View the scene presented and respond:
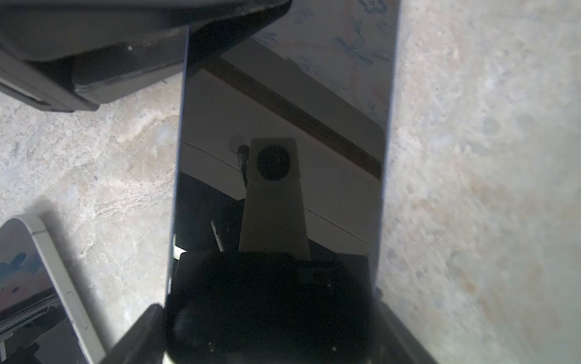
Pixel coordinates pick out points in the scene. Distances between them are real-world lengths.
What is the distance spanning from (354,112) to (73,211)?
14.1 cm

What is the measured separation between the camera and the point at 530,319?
0.312ft

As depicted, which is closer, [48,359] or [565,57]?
[565,57]

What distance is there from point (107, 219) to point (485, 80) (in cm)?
16.4

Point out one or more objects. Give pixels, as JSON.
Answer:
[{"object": "phone", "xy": [284, 132]}]

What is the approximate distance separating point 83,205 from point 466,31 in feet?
0.58

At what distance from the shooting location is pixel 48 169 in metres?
0.13

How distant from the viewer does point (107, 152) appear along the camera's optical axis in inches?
4.86

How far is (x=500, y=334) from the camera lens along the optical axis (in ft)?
0.32

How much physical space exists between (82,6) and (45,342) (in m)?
0.15

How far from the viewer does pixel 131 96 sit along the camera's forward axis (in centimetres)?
12.0

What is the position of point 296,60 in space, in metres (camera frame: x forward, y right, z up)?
(0.100, 0.002, 0.043)

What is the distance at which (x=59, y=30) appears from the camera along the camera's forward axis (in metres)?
0.06

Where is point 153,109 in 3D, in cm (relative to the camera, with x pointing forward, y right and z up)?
(11.8, -6.4, 3.1)

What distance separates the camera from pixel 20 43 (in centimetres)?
5.7

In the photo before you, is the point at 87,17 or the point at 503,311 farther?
the point at 503,311

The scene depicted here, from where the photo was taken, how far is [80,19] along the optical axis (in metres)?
0.06

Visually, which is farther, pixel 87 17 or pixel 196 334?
pixel 196 334
